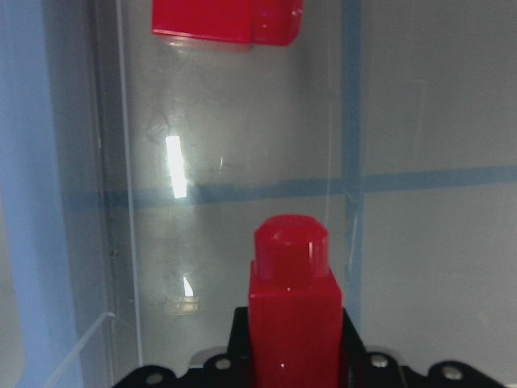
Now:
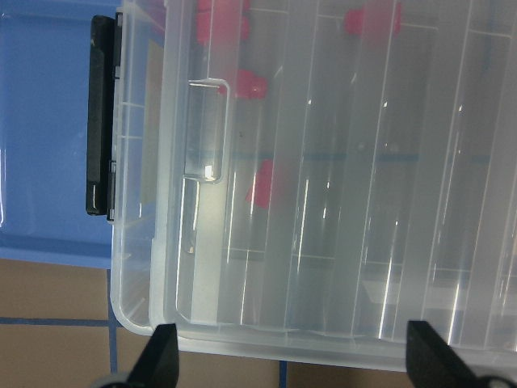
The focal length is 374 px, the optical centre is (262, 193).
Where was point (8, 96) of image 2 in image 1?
out of view
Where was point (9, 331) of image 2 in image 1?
out of view
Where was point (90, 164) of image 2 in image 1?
out of view
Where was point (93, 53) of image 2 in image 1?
out of view
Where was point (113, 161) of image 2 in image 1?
out of view
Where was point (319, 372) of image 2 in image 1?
out of view
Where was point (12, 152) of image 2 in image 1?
out of view
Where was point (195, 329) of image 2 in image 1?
out of view
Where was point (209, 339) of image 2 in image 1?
out of view
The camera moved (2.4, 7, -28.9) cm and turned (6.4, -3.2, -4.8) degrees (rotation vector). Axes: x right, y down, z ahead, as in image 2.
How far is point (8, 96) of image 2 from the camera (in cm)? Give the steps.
Same point in image 1: out of view, so can't triangulate
Depth by eye ~ 47.2 cm
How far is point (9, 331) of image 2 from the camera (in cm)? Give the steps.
Same point in image 1: out of view, so can't triangulate
Depth by eye ~ 52.1 cm
